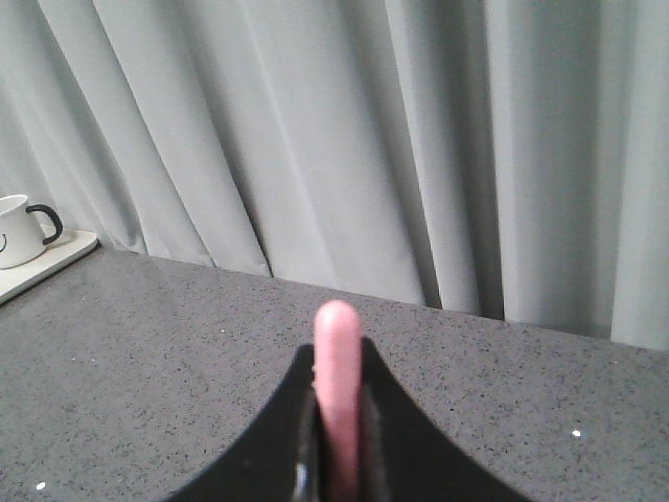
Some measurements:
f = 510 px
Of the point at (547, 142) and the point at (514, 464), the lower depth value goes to the point at (514, 464).
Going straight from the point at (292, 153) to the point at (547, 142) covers 22.5 cm.
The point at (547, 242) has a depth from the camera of 42.8 cm.
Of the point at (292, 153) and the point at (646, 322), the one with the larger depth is the point at (292, 153).
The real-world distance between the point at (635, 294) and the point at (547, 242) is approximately 7.4 cm.
